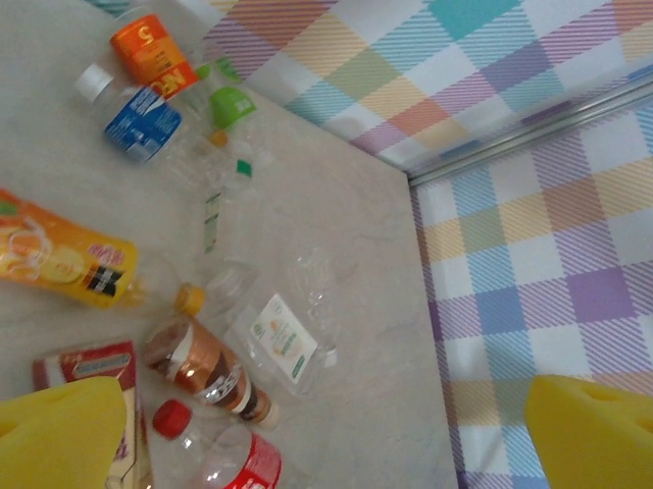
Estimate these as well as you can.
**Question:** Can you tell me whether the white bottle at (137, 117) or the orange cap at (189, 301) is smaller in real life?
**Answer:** orange cap

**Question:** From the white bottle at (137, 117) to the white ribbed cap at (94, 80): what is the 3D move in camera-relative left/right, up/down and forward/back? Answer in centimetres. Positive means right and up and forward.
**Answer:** [-3.7, 3.2, -0.7]

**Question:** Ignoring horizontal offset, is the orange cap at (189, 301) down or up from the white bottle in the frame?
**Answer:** down

